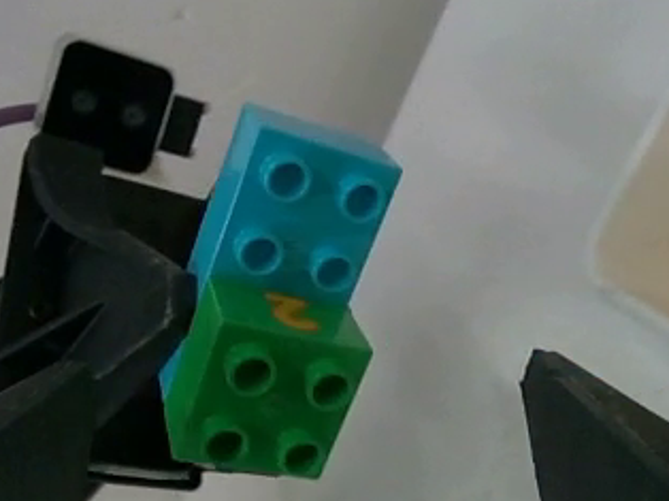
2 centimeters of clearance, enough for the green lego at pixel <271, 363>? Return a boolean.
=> false
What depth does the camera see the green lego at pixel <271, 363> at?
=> 15.5 centimeters
